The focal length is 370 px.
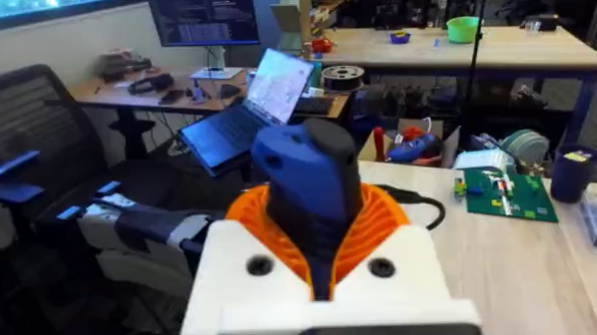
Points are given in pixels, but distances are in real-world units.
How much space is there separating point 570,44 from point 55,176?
8.917ft

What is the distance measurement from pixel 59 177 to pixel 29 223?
0.282m

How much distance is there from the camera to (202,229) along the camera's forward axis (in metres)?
0.421

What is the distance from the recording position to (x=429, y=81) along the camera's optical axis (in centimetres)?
303.2

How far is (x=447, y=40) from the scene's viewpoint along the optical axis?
2.191 metres

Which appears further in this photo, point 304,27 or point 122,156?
point 122,156

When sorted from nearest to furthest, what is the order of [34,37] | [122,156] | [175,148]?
[34,37]
[122,156]
[175,148]

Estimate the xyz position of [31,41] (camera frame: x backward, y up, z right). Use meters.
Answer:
(-1.955, 0.666, -1.403)

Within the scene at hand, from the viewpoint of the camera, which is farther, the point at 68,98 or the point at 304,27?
the point at 304,27

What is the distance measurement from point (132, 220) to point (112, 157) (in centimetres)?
225.5

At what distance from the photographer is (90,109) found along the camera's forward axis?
2.266 meters

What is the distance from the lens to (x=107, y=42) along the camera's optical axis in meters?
2.362

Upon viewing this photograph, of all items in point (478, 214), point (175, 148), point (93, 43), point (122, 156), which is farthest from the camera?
point (175, 148)

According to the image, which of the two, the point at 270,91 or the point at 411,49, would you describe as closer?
the point at 270,91

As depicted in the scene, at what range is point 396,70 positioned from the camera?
194.1 cm

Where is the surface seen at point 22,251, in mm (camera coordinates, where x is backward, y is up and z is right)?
(-2049, -462, -1510)

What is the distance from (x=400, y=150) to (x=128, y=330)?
4.509 ft

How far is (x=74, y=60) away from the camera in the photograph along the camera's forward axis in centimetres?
217.6

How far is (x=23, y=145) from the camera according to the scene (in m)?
1.613

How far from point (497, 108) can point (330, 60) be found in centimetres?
93.5

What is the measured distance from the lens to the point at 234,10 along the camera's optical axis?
1774 mm

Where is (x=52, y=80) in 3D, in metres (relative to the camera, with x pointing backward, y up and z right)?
(-1.771, 0.418, -1.172)

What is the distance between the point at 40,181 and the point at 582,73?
2549mm
